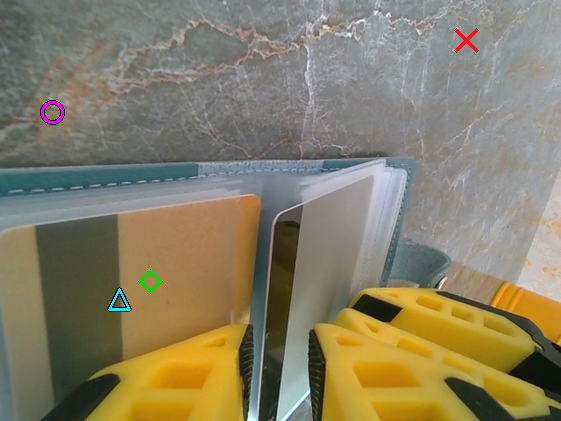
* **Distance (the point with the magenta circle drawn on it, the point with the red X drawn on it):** 173 mm
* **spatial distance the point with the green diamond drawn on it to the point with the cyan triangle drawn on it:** 7 mm
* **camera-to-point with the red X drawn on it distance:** 159 mm
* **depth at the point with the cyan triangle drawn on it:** 66 mm
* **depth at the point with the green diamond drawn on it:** 69 mm
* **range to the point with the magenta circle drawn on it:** 60 mm
